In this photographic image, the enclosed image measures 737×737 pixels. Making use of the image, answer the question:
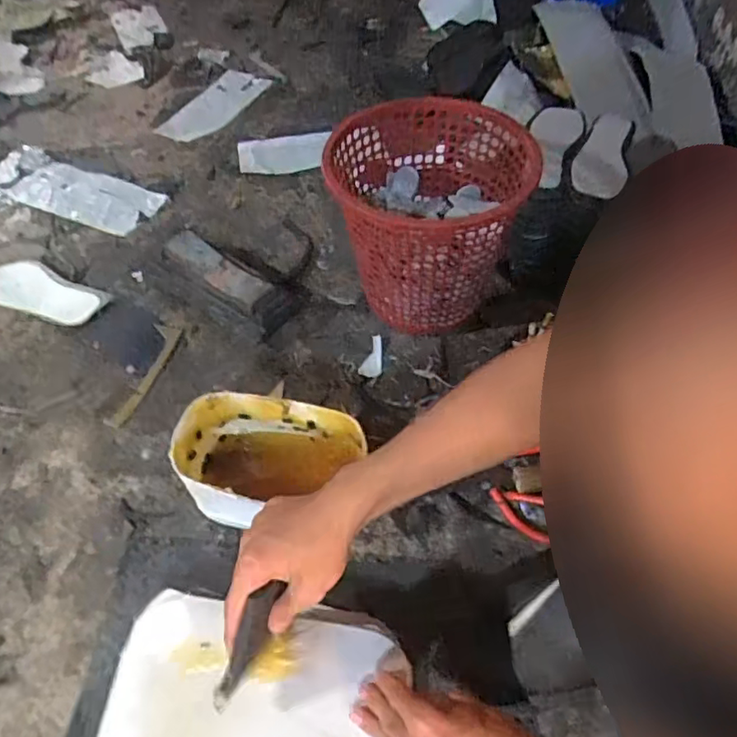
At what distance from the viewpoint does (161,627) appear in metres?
0.55

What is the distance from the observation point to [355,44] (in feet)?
5.02

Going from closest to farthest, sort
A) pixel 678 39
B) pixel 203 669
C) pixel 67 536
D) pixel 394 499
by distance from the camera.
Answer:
pixel 394 499 < pixel 203 669 < pixel 67 536 < pixel 678 39

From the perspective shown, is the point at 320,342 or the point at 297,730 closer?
the point at 297,730

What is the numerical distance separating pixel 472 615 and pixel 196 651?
0.27 m

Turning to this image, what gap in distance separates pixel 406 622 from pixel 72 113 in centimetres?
125.2

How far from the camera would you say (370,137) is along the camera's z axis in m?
0.78

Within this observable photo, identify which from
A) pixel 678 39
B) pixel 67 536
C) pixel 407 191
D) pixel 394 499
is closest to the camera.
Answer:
pixel 394 499

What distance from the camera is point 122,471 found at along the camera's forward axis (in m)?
0.72

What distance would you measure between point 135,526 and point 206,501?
12.5cm

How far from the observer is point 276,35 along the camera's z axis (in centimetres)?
131.7

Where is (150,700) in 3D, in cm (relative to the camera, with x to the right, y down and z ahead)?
(-19.1, 29.0, 52.0)

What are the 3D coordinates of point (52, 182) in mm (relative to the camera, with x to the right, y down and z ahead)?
(-587, -347, 1089)

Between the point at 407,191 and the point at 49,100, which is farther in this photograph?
the point at 49,100

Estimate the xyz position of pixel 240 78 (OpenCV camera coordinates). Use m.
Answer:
(-0.282, -0.644, 1.283)

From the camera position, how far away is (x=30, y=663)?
1.968ft

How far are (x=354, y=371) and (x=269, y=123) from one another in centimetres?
68.7

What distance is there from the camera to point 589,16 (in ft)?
4.32

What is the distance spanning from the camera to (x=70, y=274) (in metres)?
0.93

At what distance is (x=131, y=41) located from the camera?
146.3 centimetres

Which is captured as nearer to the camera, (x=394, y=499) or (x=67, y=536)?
(x=394, y=499)

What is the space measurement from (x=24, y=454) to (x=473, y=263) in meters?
0.61

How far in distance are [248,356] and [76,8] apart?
55.48 inches
